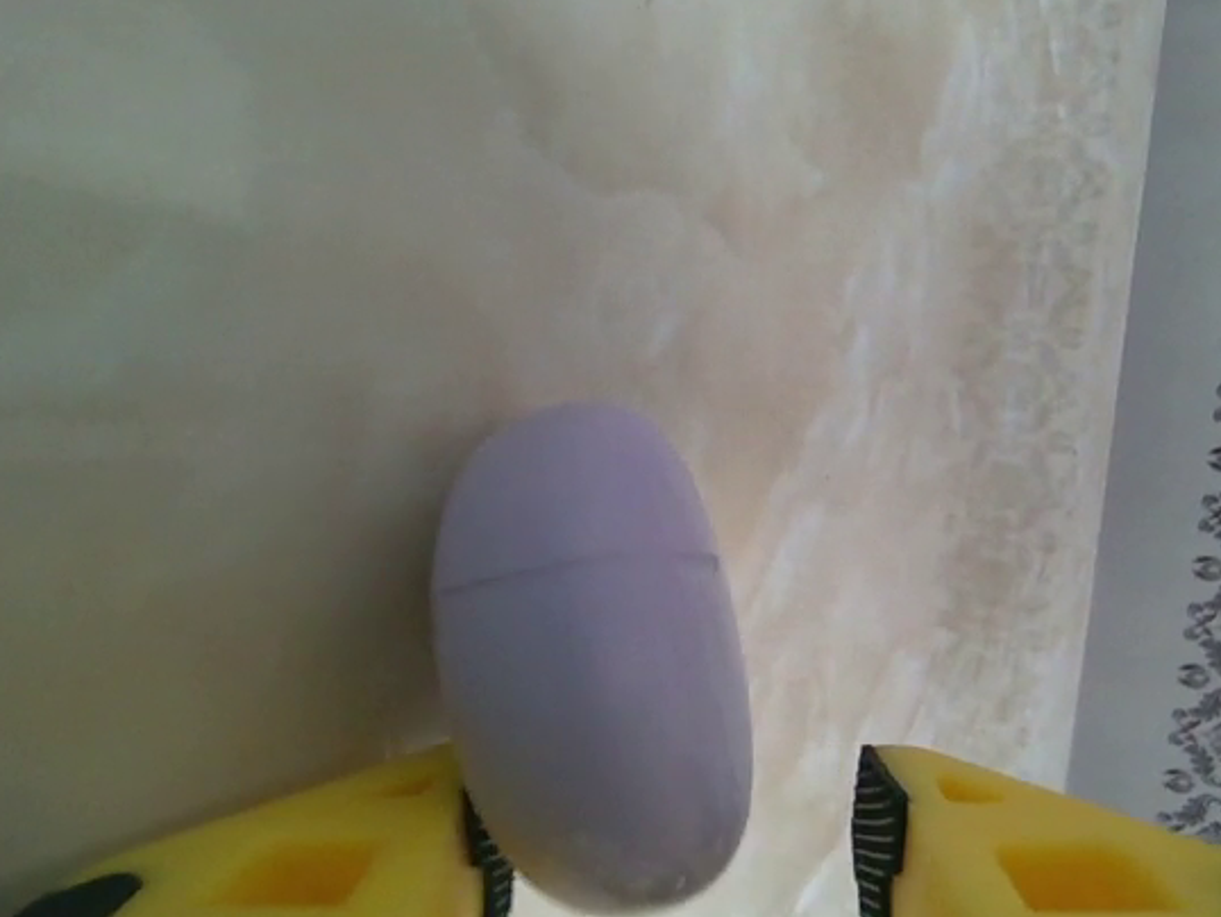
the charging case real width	2.7 centimetres
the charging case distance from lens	7.0 centimetres
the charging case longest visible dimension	4.4 centimetres
